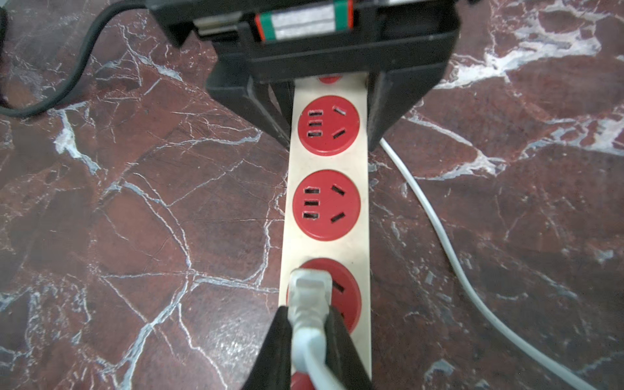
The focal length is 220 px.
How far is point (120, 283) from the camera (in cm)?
16.1
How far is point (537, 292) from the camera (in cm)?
12.2
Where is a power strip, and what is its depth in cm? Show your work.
Location: (345, 159)
Opposite edges: (284, 226), (368, 225)
Size in the image = sqrt((368 - 284)^2 + (226 - 225)^2) = 84 px
True size ≈ 4.5 cm
Depth = focal length * true size / size in the image = 220 * 4.5 / 84 = 11.8 cm
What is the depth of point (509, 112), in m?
0.148
